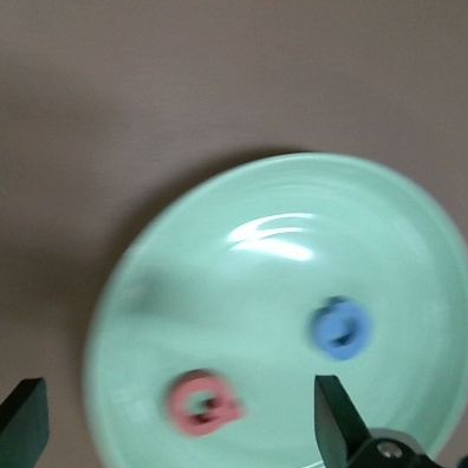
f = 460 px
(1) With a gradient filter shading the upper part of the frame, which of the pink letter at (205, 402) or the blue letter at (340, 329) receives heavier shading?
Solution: the blue letter
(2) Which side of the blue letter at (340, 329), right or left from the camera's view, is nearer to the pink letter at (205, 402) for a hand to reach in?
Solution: left
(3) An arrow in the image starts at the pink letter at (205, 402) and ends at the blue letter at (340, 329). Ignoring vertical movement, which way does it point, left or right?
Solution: right
